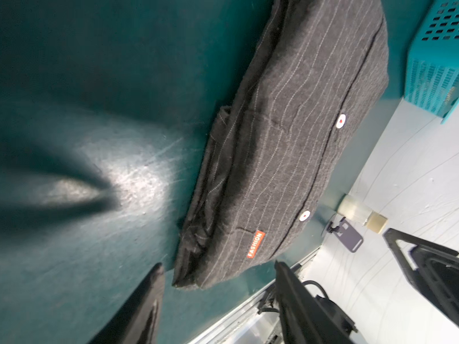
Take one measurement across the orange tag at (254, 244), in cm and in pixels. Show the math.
Actual span ≈ 2.3 cm
Endpoints: (248, 257), (261, 231)
Span in pixels = sqrt((261 - 248)^2 + (257 - 231)^2) = 29 px
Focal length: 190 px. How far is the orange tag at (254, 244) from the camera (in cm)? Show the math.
Distance from the camera = focal length * actual span / span in pixels = 190 * 2.3 / 29 = 15.1 cm
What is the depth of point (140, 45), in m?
0.078
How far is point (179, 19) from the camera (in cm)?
8.3
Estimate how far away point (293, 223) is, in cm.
17.5
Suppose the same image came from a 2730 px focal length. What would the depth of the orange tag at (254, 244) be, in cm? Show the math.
Distance from the camera = focal length * actual span / span in pixels = 2730 * 2.3 / 29 = 216.5 cm
